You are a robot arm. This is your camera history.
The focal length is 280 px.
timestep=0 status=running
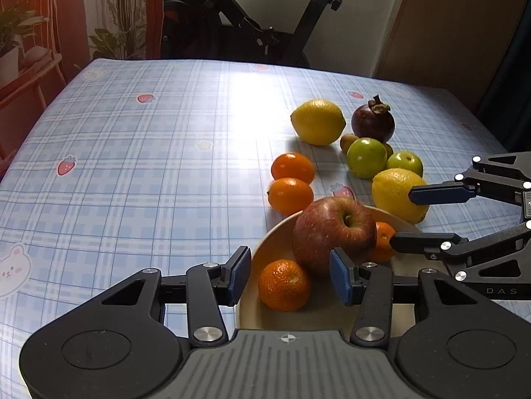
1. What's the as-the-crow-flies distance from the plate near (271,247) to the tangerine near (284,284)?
roughly 3.6 cm
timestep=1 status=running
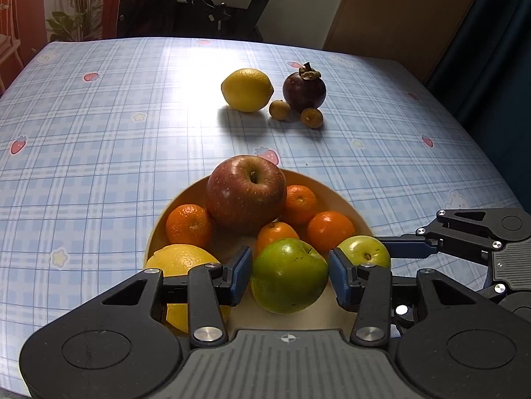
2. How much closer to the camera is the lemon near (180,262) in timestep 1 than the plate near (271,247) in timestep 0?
5.1 cm
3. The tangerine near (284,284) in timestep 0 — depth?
roughly 17.5 cm
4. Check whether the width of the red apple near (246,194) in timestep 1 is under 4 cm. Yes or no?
no
